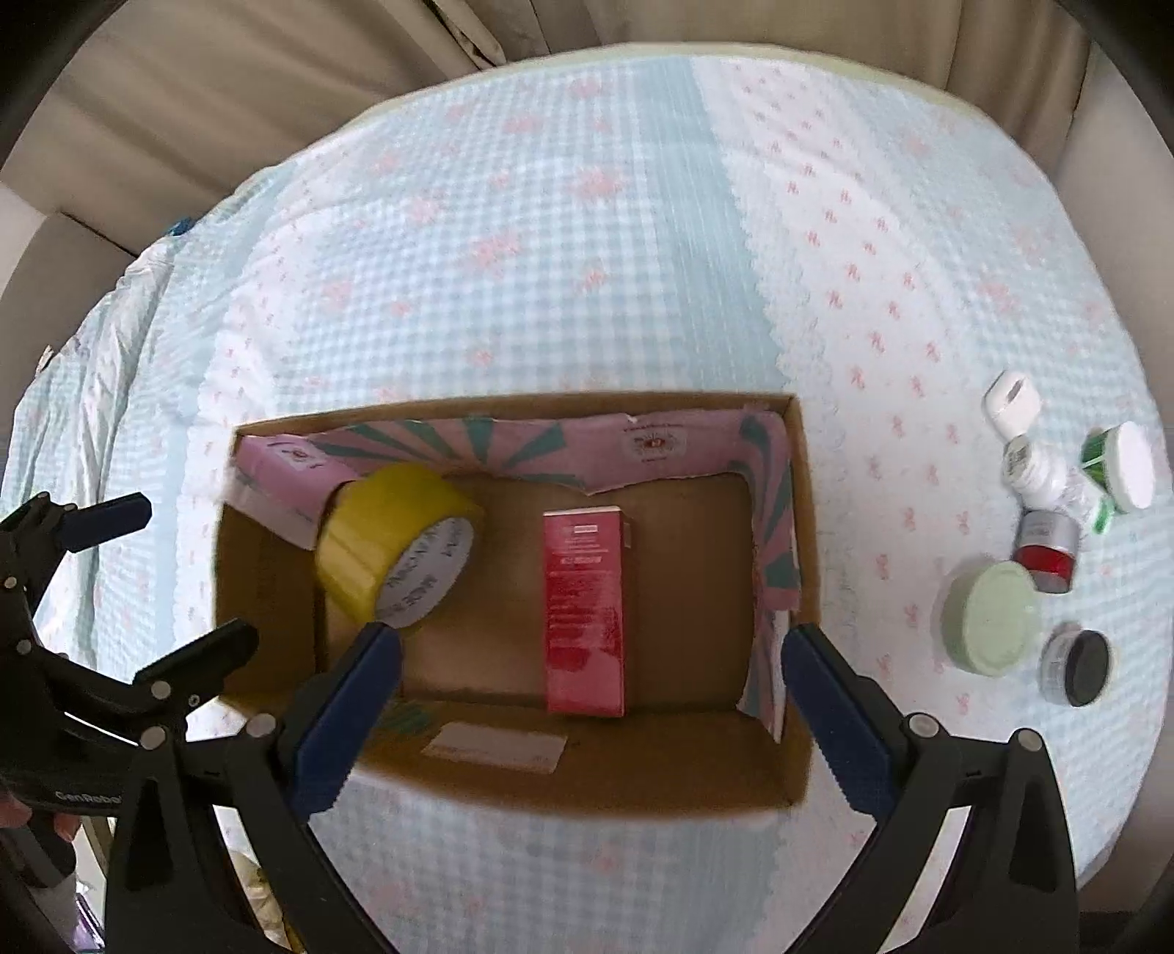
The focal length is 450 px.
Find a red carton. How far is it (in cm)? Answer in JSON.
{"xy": [588, 613], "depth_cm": 21.5}
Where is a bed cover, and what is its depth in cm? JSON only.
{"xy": [549, 257], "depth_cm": 30.4}
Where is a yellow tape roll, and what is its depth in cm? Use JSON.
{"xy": [396, 547], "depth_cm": 19.1}
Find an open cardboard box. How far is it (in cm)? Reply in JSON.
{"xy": [799, 557], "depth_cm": 15.3}
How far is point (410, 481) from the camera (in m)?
0.210
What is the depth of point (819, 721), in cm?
8.2
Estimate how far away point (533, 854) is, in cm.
21.9
